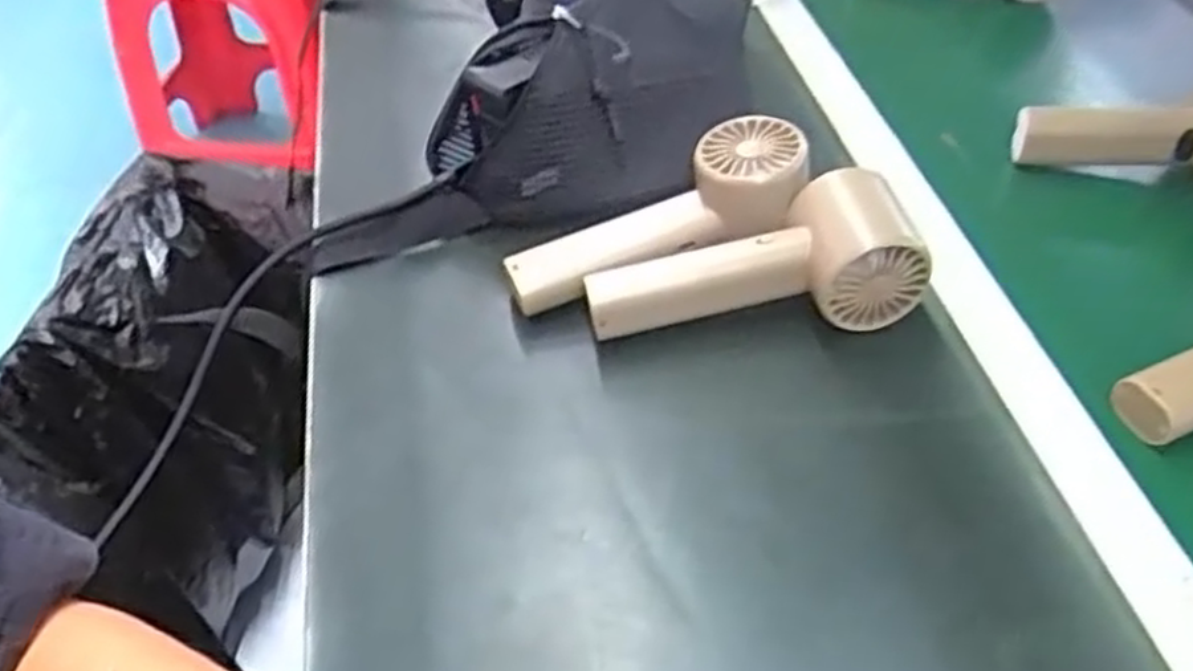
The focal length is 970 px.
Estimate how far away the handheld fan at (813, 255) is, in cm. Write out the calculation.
Edge pixels: (599, 340), (901, 207)
True size ≈ 15.9 cm
Size in the image = √((901 − 599)² + (340 − 207)²) = 330 px
Distance from the camera = focal length × true size ÷ size in the image = 970 × 15.9 ÷ 330 = 46.7 cm
